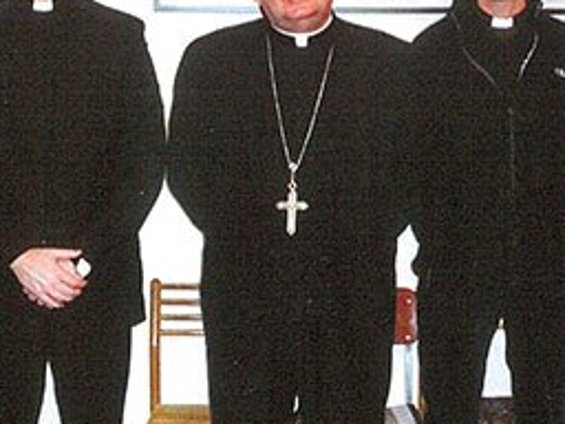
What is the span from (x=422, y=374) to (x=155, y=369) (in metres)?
1.22

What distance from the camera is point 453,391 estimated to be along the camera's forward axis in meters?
3.25

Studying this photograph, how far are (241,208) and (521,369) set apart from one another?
0.84 meters

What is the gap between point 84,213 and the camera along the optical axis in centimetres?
314

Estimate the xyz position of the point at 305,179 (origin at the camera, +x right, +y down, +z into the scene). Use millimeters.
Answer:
(57, -78, 3129)

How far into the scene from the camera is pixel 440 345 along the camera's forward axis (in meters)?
3.26

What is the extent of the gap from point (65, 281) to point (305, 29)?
845mm

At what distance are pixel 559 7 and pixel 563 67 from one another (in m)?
1.13

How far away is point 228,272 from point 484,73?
2.70ft

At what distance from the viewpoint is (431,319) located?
10.7 feet

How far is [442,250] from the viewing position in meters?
3.24

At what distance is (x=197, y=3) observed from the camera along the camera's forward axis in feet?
14.0

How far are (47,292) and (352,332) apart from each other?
2.41ft

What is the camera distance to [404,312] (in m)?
4.12

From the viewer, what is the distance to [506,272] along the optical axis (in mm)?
3220

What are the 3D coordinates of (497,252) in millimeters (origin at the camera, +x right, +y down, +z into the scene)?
(546, 103, 3218)

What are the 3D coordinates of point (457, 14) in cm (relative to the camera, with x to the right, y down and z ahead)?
(46, -51, 332)

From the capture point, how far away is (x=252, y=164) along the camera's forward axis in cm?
315
